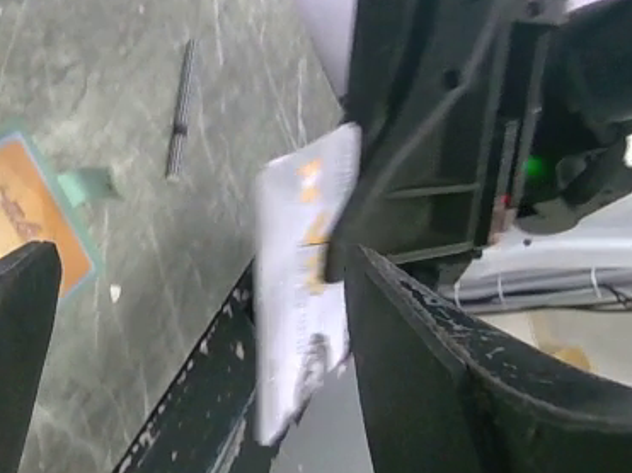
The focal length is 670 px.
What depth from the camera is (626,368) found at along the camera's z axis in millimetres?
1070

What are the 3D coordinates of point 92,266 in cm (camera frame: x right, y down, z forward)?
(-13.1, 1.8, 38.3)

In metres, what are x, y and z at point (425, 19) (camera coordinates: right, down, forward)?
(0.039, -0.079, 0.244)

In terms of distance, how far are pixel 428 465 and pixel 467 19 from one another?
0.182m

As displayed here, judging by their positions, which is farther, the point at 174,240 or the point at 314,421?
the point at 314,421

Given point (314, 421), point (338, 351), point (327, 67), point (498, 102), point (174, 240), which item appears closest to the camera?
point (338, 351)

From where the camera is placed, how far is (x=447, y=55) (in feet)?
0.770

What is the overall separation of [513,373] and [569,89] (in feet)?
0.844

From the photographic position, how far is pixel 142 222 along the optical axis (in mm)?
435

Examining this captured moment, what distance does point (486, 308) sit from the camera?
886 mm

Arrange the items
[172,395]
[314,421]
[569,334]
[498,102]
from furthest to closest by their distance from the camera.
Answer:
[569,334] → [314,421] → [172,395] → [498,102]

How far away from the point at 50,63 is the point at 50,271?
11.60 inches

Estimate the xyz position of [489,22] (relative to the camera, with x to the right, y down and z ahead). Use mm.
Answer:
(59, -74, 234)

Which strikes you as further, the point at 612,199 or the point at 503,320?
the point at 503,320

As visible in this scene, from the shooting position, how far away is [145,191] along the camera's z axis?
0.444m

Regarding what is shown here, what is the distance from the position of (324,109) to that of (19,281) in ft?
2.052

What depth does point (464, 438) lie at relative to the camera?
0.078 meters

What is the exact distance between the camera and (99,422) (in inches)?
14.70

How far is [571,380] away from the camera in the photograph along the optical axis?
8.2 centimetres

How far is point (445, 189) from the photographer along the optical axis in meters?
0.246

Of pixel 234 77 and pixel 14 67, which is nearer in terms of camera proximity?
pixel 14 67

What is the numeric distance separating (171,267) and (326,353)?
10.07 inches

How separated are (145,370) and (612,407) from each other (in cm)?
37.6
